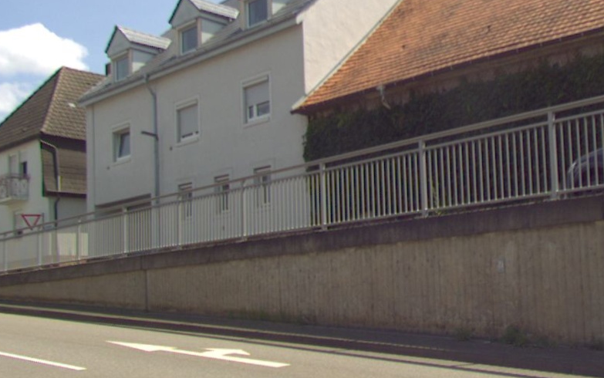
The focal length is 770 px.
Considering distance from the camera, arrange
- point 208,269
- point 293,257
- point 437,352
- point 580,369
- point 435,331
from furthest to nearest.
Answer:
point 208,269
point 293,257
point 435,331
point 437,352
point 580,369

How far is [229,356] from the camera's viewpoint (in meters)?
11.6

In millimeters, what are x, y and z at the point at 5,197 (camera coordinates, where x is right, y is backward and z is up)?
(-14161, -39849, -455)

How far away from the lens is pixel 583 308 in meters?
9.85

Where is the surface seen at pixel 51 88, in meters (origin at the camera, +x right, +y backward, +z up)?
(-12.68, -42.32, 4.97)

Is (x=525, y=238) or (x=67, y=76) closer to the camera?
(x=525, y=238)

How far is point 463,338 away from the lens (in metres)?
11.1

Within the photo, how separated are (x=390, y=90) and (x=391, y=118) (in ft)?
2.45

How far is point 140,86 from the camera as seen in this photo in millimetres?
31114

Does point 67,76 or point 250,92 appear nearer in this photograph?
point 250,92

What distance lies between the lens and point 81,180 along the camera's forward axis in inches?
1498

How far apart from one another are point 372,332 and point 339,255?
153 cm

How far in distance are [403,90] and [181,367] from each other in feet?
41.9

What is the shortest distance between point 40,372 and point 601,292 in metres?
7.42

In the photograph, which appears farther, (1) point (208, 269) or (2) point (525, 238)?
(1) point (208, 269)

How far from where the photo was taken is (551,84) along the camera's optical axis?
17.9 m

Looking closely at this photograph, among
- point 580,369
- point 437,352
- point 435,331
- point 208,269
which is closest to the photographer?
point 580,369

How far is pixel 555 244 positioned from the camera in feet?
33.6

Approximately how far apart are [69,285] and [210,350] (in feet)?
34.7

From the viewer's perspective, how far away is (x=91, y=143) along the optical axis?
34.3 meters

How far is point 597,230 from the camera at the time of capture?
32.0 ft

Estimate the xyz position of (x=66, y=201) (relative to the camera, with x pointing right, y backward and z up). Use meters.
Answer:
(-10.65, -37.31, -0.63)

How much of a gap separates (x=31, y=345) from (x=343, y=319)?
5.37 m
